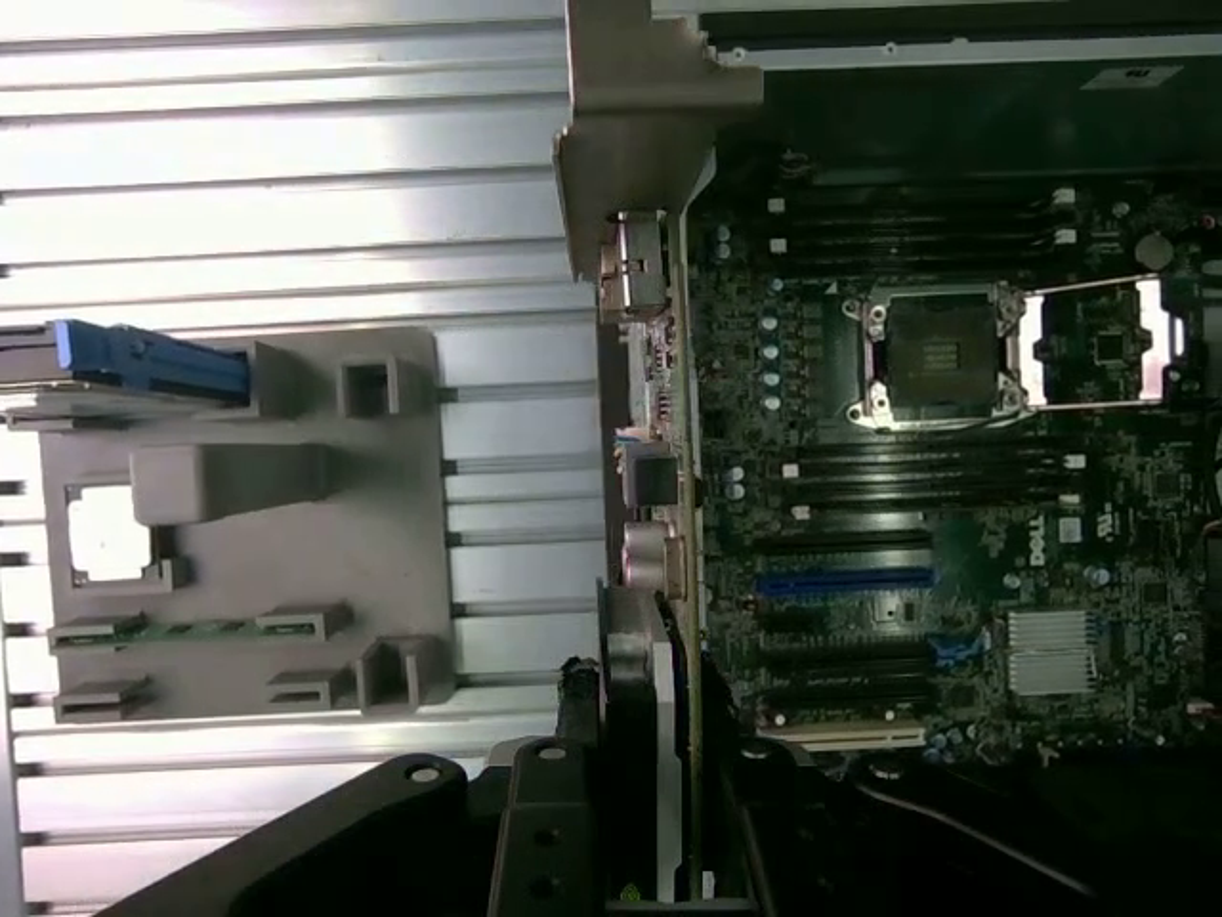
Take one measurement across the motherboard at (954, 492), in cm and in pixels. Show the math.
Real size ≈ 30.6 cm
Edge pixels: (954, 184), (954, 759)
Apparent size = 759 − 184 = 575 px
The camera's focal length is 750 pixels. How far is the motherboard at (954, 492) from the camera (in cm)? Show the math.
Distance = focal length × real size ÷ apparent size = 750 × 30.6 ÷ 575 = 39.9 cm
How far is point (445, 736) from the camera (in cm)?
42.2
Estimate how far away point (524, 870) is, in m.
0.077
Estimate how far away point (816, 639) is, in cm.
40.1
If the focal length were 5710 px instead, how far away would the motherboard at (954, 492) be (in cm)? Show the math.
Distance = focal length × real size ÷ apparent size = 5710 × 30.6 ÷ 575 = 303.9 cm
